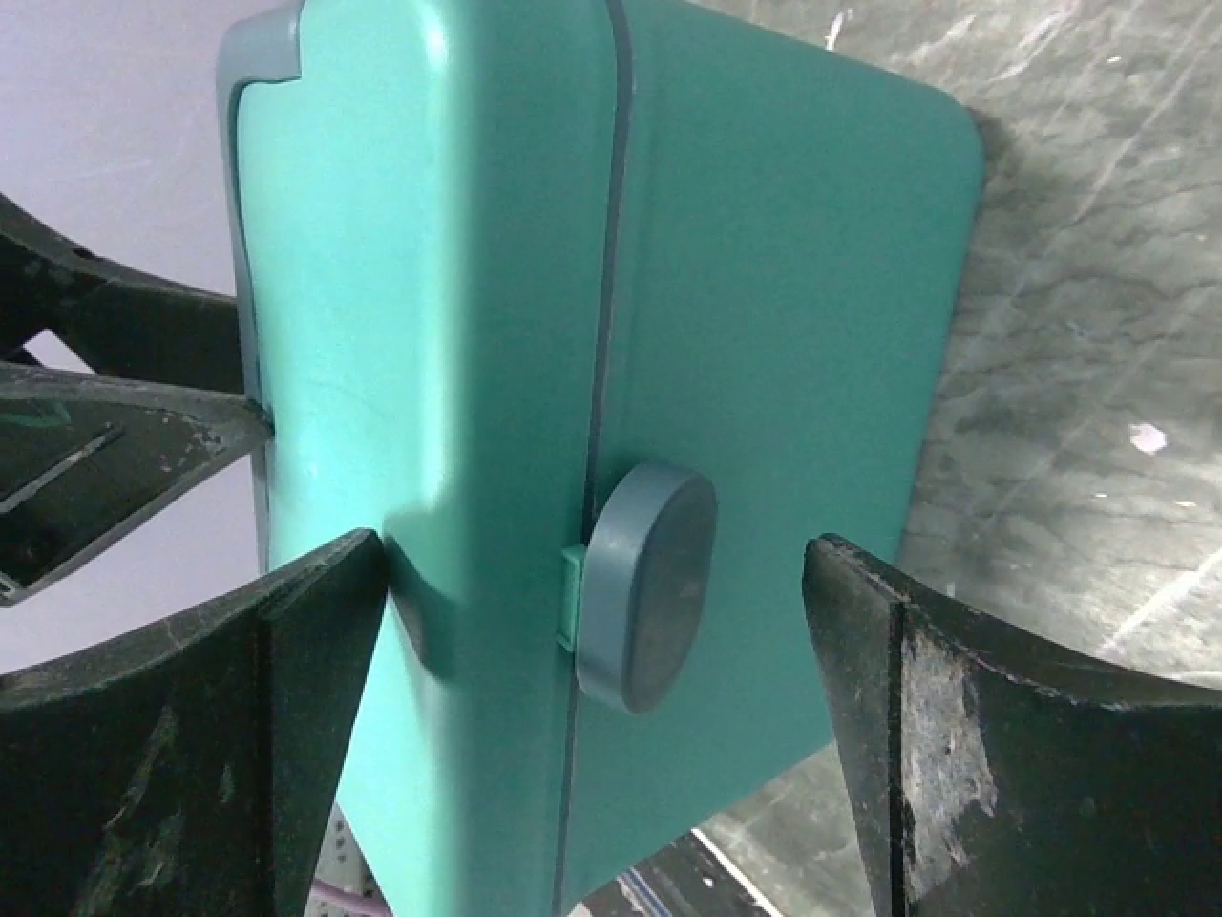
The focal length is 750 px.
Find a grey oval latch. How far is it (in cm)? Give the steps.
Position in the image: (646, 583)
Opposite edges: (623, 712), (662, 464)
Size in pixels = √((662 − 623)² + (712 − 464)²) = 251 px
Actual size ≈ 4.5 cm
Distance = focal length × actual size ÷ size in pixels = 750 × 4.5 ÷ 251 = 13.4 cm
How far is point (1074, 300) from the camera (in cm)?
18.4
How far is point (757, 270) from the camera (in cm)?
14.6
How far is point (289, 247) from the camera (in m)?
0.170
